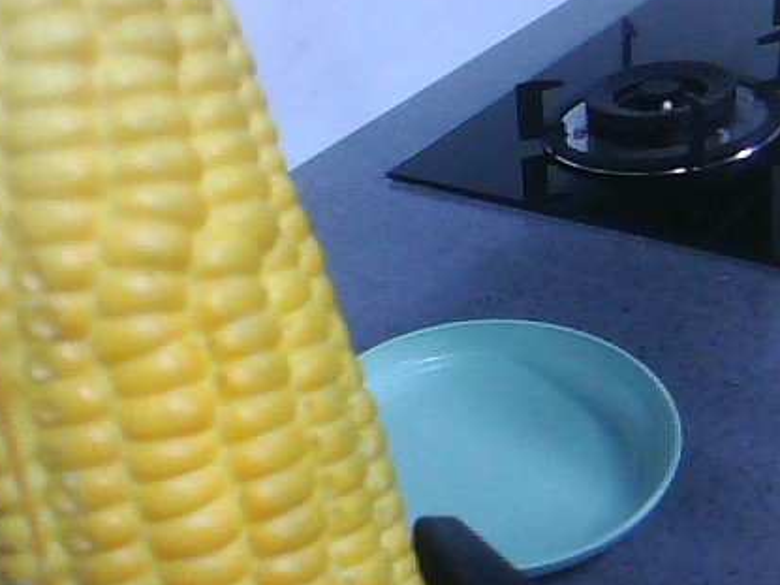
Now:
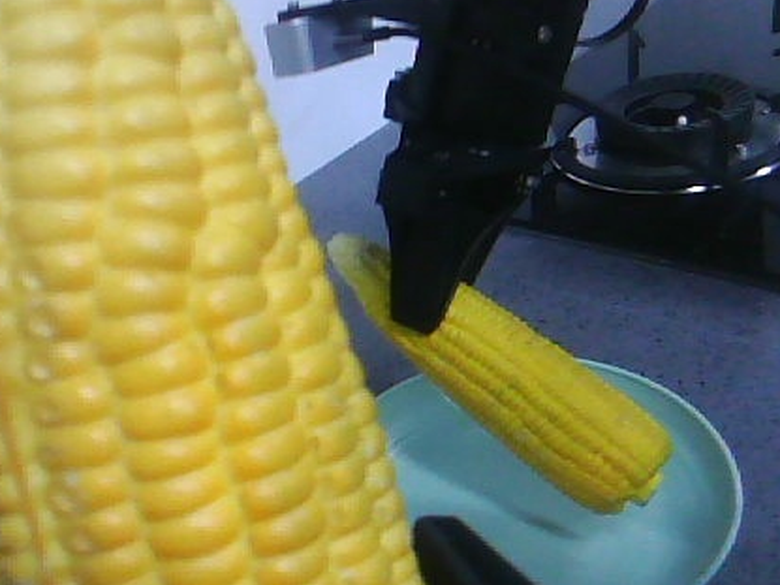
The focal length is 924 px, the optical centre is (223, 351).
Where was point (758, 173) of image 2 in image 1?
[738, 156]
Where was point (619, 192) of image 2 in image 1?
[606, 174]
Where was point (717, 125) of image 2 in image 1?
[697, 110]
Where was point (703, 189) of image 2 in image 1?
[684, 170]
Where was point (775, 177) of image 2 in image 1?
[756, 160]
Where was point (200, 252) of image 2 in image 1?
moved
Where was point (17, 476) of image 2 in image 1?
moved
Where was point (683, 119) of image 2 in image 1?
[667, 104]
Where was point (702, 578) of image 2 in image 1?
[637, 515]
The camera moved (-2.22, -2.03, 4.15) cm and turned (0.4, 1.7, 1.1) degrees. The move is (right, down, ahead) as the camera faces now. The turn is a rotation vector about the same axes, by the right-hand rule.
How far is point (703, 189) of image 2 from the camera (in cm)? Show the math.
In image 1: (684, 170)
Lens distortion: small
Corrected for the turn = (684, 170) rotated by (-0.4, -1.7, -1.1) degrees = (646, 171)
Shift in x = 646 − 703 = -57 px
Pixels from centre = 646 − 223 = 423 px
Depth = (focal length × move right − pixels from centre × move ahead) / shift = (924 × (-2.22) − 423 × 4.15) / (-57) = (-2051.28 − 1755.45) / (-57) = -3806.73 / (-57) = 66.8 cm
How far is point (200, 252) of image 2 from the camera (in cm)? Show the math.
In image 1: it moved, so can't triangulate
Depth ≈ 8.3 cm
